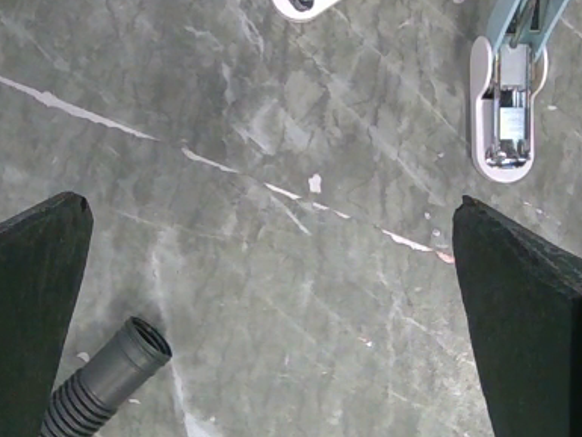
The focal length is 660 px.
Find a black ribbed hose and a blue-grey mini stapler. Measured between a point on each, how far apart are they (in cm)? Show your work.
Black ribbed hose: at (89, 396), depth ≈ 26.5 cm
Blue-grey mini stapler: at (507, 56), depth ≈ 29.0 cm
Difference in the image plane ≈ 22.8 cm
Depth difference = 29.0 - 26.5 = 2.5 cm
Total distance = √(difference in the image plane² + depth difference²) = √(22.8² + 2.5²) = 22.9 cm
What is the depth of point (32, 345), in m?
0.118
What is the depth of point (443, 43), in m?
0.310
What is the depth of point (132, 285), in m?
0.293
